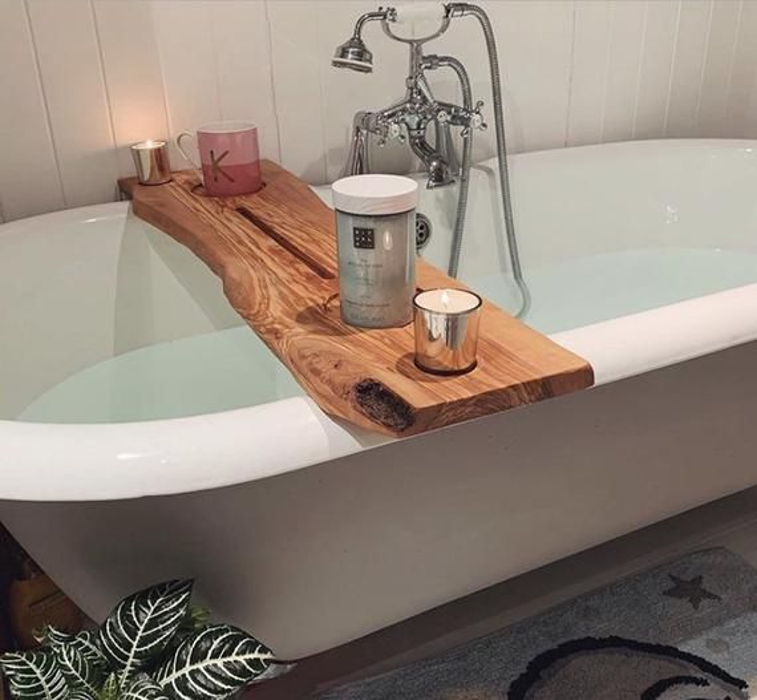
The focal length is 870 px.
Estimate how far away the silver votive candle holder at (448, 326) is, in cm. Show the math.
Edges: (448, 287), (448, 374)
Real size ≈ 8.2 cm
Size in the image = 374 − 287 = 87 px
Distance from the camera = focal length × real size / size in the image = 870 × 8.2 / 87 = 82.0 cm
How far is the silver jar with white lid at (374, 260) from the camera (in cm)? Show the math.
Edges: (374, 174), (374, 328)
Real size ≈ 15.5 cm
Size in the image = 328 − 174 = 154 px
Distance from the camera = focal length × real size / size in the image = 870 × 15.5 / 154 = 87.6 cm
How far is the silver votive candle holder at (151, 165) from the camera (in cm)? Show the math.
Edges: (147, 140), (155, 185)
Real size ≈ 7.6 cm
Size in the image = √((155 − 147)² + (185 − 140)²) = 46 px
Distance from the camera = focal length × real size / size in the image = 870 × 7.6 / 46 = 143.7 cm
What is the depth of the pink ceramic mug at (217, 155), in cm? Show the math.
Edges: (176, 144), (259, 145)
Real size ≈ 13.5 cm
Size in the image = √((259 − 176)² + (145 − 144)²) = 83 px
Distance from the camera = focal length × real size / size in the image = 870 × 13.5 / 83 = 141.5 cm
